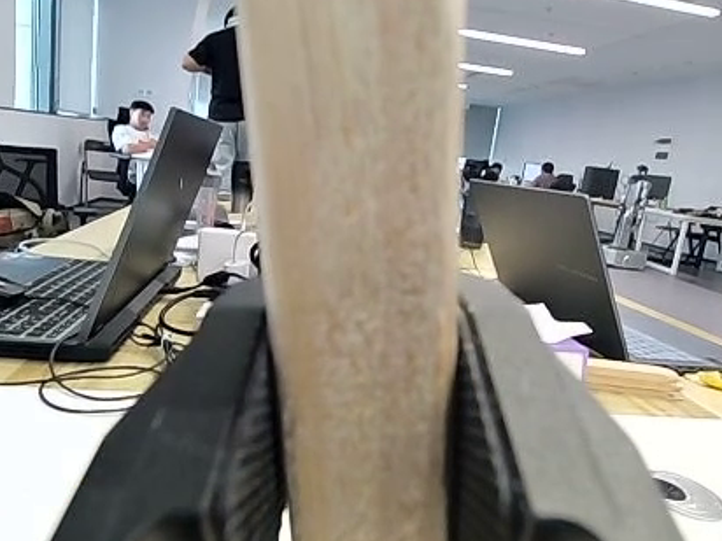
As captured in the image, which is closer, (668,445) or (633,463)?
(633,463)

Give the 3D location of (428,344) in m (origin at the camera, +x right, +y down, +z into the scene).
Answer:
(0.008, 0.009, 0.065)

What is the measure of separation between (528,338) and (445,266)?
0.016 meters

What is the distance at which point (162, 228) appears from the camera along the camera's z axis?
0.650 m

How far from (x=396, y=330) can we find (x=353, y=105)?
27mm

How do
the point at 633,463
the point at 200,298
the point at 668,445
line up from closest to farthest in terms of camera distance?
the point at 633,463 < the point at 668,445 < the point at 200,298

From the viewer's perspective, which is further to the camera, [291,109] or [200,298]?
[200,298]

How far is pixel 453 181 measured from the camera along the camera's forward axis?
63 millimetres

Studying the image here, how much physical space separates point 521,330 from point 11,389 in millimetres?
458

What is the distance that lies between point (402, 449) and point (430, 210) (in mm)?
31

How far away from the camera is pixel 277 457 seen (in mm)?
72

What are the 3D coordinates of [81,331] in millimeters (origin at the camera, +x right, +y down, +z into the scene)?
(-253, 56, 486)

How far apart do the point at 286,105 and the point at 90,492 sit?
4.5cm

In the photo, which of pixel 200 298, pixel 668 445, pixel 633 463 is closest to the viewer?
pixel 633 463

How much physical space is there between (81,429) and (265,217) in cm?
38.1

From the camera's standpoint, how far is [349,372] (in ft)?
0.214

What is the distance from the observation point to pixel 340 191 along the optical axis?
0.061m

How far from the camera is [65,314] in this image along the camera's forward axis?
0.549m

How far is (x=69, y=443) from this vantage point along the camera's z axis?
35.8 cm

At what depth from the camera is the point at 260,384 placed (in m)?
0.066

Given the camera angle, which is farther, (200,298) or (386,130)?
(200,298)

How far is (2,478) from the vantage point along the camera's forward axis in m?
0.318

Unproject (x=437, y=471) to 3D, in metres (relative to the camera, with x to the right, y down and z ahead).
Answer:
(0.010, 0.026, 0.070)
